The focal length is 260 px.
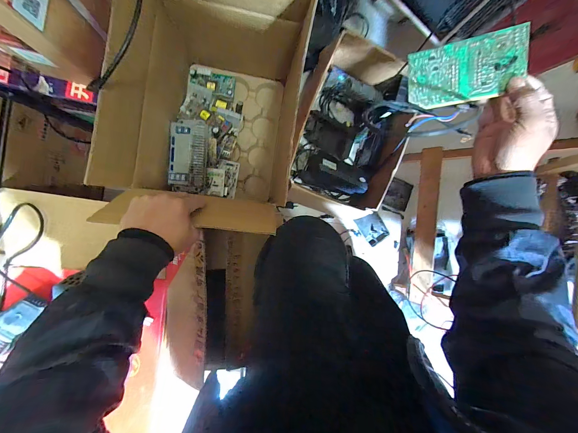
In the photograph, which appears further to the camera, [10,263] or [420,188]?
[420,188]

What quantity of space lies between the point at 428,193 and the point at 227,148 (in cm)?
61.9

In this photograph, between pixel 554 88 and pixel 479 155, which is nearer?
pixel 479 155

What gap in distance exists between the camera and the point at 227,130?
690 millimetres

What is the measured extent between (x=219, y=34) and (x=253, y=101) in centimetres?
19.0

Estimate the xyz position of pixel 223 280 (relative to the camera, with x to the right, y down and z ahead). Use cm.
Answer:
(-12.4, 12.1, 49.1)

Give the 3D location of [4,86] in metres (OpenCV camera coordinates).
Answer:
(-0.460, -0.211, 0.419)

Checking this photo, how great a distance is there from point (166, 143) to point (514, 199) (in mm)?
678

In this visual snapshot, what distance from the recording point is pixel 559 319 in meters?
0.284

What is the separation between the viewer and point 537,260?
0.303 m

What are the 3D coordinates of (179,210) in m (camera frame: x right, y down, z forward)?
(-0.152, -0.009, 0.356)

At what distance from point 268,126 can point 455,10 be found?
1.649ft

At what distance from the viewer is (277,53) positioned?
0.666 metres

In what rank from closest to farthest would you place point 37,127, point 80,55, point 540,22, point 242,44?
point 80,55
point 37,127
point 242,44
point 540,22

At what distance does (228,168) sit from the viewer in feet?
2.441

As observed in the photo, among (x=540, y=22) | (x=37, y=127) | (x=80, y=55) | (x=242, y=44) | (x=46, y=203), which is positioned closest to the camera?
(x=80, y=55)

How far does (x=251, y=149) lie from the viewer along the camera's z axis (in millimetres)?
768

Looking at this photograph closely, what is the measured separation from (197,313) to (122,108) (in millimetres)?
360

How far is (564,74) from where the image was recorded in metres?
0.747

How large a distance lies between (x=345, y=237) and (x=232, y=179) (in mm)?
407

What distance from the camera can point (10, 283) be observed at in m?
0.479

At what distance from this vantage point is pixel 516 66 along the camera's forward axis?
12.93 inches
